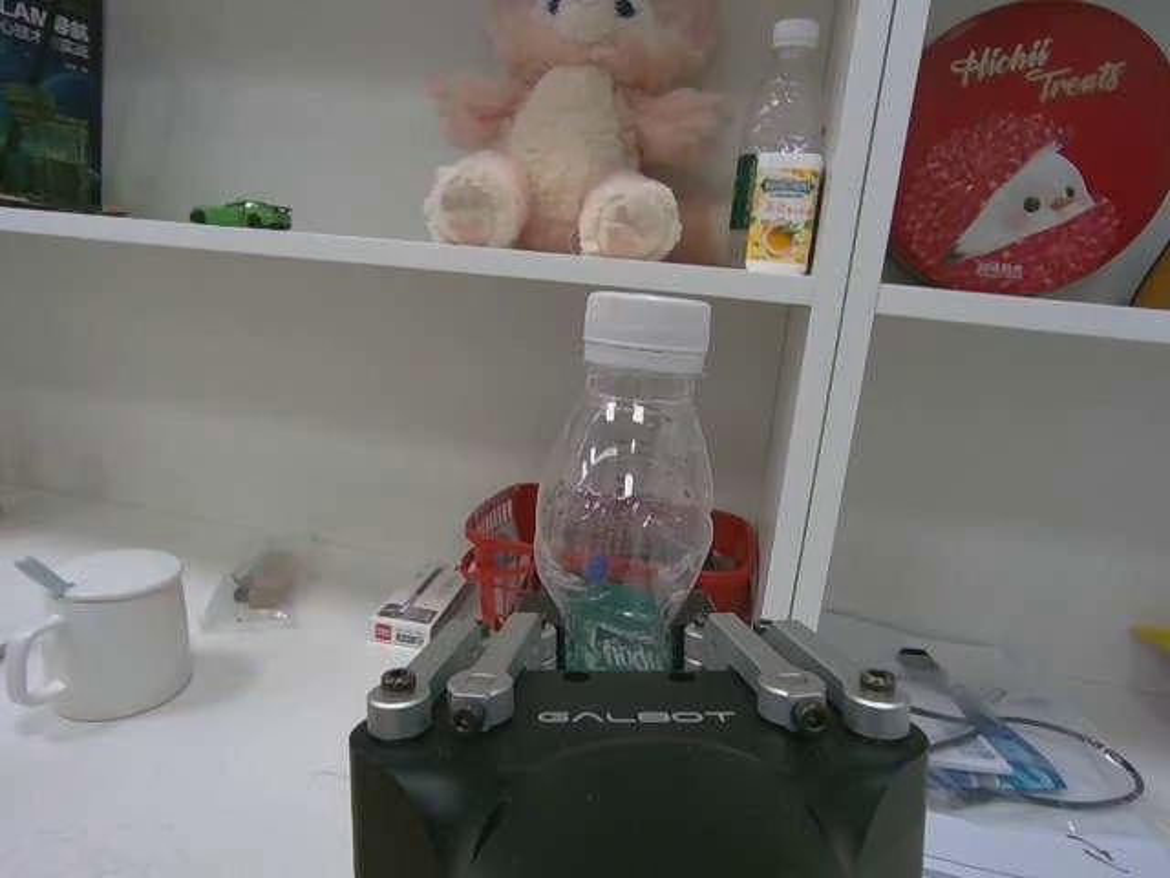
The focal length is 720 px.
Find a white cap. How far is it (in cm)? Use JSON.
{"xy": [794, 32], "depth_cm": 50.4}
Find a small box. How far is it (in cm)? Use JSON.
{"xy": [408, 621], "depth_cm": 63.2}
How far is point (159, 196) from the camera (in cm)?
80.0
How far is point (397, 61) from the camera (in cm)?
70.9
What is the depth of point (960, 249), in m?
0.563
